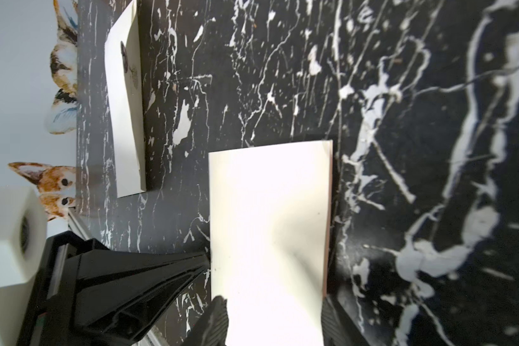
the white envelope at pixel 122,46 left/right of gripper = left
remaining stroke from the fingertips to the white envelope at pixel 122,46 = 16.9 cm
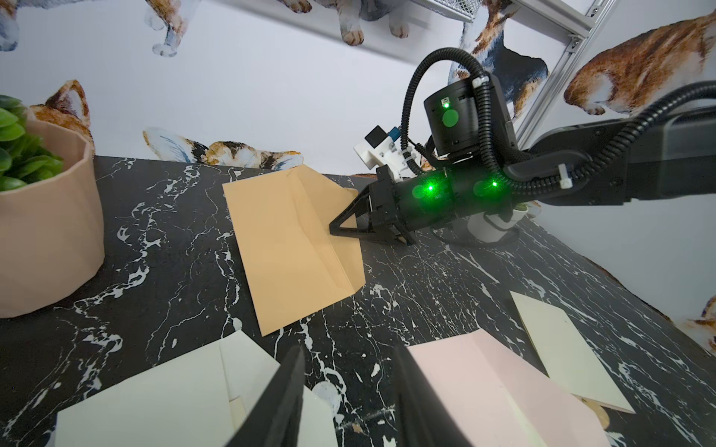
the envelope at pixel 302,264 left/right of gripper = left
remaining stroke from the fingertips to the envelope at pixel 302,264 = 19.4 cm
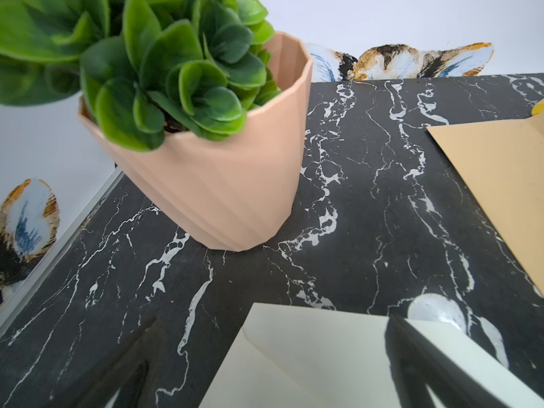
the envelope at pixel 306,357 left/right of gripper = right
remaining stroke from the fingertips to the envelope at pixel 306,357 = 2.2 cm
